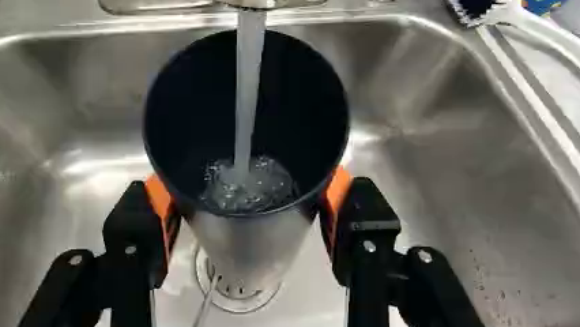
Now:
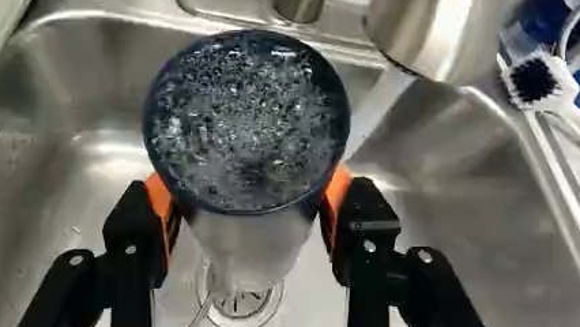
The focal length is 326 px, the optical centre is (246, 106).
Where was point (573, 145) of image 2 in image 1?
[534, 49]
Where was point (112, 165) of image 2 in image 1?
[93, 181]
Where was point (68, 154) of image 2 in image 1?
[41, 181]
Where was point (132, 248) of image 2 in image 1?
on the gripper
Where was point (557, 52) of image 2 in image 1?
out of view
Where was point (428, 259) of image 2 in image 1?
on the gripper
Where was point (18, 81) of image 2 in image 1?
out of view
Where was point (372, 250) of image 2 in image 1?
on the gripper
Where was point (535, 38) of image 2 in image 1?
out of view
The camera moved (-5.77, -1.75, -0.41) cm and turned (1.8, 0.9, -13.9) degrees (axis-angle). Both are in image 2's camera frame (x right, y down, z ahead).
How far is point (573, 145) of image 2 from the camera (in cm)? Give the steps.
Match in image 1: (534, 49)
Lens distortion: too large to triangulate
Estimated depth ≈ 36.5 cm
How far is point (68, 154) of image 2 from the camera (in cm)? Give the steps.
Match in image 1: (41, 181)
Lens distortion: small
With the camera's turn undone = (41, 181) rotated by (-1.8, -0.9, 13.9) degrees = (19, 140)
Parallax in x = 19 - 68 = -49 px
Pixels from centre = 19 - 246 = -227 px
Depth = (focal length * move right - pixels from centre * move ahead) / parallax = (326 * (-5.77) - (-227) * (-0.41)) / (-49) = (-1881.02 - 93.07) / (-49) = -1974.09 / (-49) = 40.3 cm
